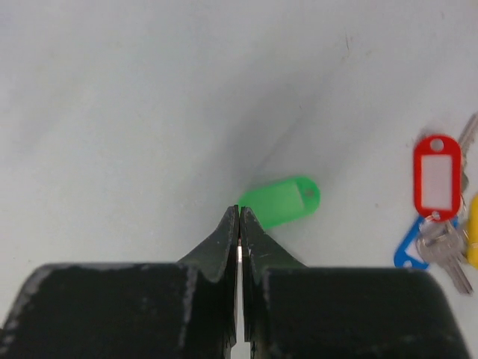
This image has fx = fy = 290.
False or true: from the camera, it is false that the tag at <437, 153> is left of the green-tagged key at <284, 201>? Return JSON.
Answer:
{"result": "true"}
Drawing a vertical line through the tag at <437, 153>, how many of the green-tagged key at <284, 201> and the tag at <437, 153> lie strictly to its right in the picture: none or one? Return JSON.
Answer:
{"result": "none"}
